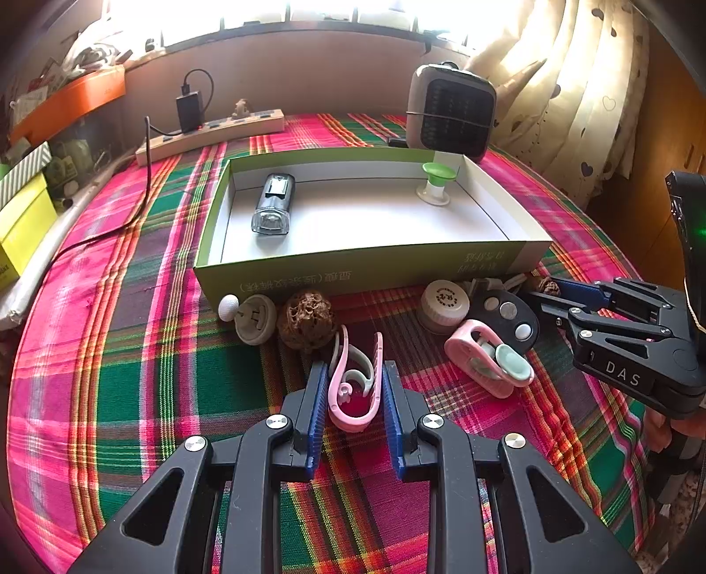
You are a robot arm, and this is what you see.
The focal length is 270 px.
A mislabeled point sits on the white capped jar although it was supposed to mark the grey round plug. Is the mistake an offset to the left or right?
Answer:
Right.
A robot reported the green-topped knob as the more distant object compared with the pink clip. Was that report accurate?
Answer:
Yes.
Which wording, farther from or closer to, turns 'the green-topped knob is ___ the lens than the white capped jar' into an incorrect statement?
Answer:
Closer to.
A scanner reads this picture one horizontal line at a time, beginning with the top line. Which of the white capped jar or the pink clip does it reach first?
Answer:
The white capped jar.
